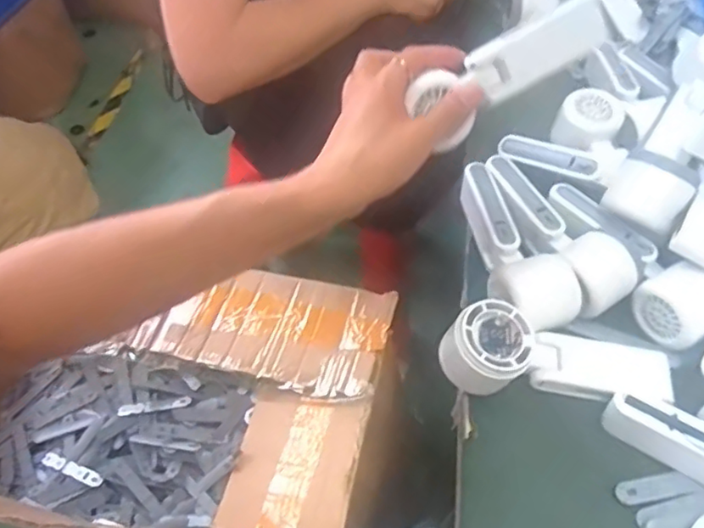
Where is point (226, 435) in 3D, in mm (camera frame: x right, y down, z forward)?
(-151, 206, 709)

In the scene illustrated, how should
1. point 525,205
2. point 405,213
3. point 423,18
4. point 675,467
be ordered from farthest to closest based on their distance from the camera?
point 405,213 → point 423,18 → point 525,205 → point 675,467

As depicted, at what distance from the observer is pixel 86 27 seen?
171.4 centimetres

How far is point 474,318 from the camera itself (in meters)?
0.42

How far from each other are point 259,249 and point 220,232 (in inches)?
1.29

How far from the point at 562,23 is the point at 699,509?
34.9 cm

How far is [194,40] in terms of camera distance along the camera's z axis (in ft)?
1.87

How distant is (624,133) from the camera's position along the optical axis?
55.9 centimetres

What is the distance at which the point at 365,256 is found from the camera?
0.88 meters

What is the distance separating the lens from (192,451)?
712 mm

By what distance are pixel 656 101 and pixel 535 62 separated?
19.1cm

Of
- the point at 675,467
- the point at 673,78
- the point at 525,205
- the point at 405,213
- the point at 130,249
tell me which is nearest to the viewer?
the point at 130,249

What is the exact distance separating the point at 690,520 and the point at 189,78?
1.814 feet

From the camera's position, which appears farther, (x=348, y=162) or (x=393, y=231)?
(x=393, y=231)

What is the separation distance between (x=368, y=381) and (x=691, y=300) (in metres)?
0.35

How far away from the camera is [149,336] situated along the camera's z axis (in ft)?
2.46

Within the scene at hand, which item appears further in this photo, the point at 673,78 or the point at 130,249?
the point at 673,78

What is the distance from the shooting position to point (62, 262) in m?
0.35

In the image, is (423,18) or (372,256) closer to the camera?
(423,18)

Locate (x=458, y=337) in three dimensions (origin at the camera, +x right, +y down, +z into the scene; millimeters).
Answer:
(74, 51, 409)

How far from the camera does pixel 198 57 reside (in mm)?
575

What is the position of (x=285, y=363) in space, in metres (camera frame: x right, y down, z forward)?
(-0.080, 0.120, 0.709)

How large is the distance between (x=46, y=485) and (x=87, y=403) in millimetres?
104
